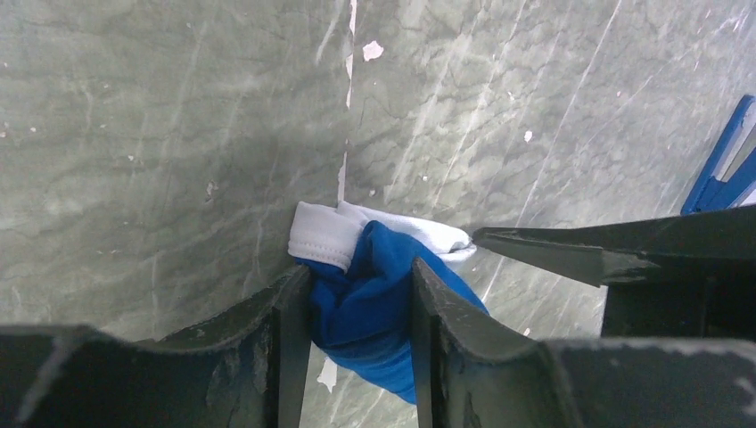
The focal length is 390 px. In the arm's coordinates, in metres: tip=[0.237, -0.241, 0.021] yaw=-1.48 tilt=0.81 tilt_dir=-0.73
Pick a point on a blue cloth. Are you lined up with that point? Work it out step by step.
Blue cloth: pixel (360, 296)
Spot straight below the gripper: (361, 261)
Error right in the image ≈ -0.011 m
Error up in the image ≈ -0.003 m
Image right, in the arm's axes = (cos(yaw), sin(yaw)) = (cos(-1.48), sin(-1.48)) = (0.091, -0.996)
Image up, in the arm's axes = (-sin(yaw), cos(yaw)) = (0.996, 0.091)
Move = error right × image right + error up × image up = -0.011 × (0.091, -0.996) + (-0.003) × (0.996, 0.091) = (-0.004, 0.011) m
Target = tip + move = (0.237, -0.241) + (-0.004, 0.011) = (0.233, -0.230) m
Length of the move = √((-0.004)² + 0.011²) = 0.012 m
Lined up (within 0.02 m)? 0.012 < 0.02, so yes
